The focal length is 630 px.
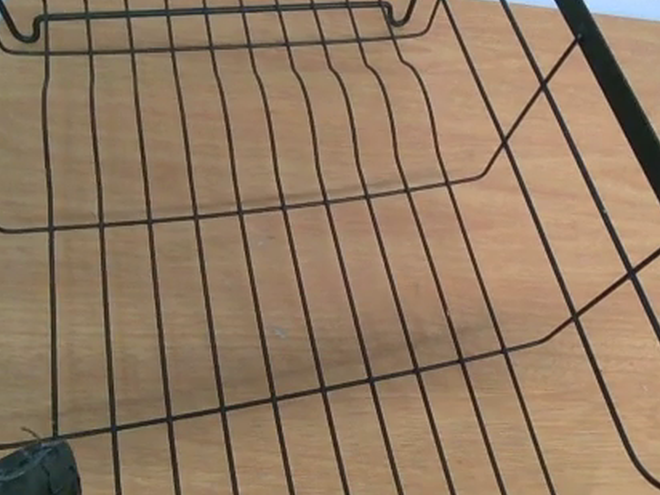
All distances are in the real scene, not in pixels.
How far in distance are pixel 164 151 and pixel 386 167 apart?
14.9 cm

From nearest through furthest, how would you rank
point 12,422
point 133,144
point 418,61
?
point 12,422 < point 133,144 < point 418,61

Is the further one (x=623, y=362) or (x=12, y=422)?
(x=623, y=362)

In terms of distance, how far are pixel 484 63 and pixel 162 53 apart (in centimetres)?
24.6

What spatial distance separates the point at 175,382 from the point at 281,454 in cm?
7.0

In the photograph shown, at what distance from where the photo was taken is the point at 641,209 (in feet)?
1.458

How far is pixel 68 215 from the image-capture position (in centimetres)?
38.8

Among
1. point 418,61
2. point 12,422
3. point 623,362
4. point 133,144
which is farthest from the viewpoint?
point 418,61

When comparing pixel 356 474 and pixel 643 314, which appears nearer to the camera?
pixel 356 474

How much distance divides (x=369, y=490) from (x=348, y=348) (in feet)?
0.264

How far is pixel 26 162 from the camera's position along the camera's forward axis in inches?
15.85

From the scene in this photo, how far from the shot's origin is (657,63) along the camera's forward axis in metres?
0.523

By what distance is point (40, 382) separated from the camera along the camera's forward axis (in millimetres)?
339

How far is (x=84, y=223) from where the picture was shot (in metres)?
0.387

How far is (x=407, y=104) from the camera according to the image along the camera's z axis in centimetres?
46.4

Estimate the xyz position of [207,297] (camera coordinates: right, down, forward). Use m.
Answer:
(-0.071, 0.029, 0.370)

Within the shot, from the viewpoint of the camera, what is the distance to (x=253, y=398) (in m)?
0.347

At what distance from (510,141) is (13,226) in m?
0.337

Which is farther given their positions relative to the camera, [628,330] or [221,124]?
[221,124]

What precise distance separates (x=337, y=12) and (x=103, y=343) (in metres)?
0.313

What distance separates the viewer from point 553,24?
1.736ft

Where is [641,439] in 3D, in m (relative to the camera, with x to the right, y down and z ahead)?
(0.186, 0.115, 0.361)

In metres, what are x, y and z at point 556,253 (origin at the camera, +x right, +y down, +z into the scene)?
(0.154, 0.004, 0.416)
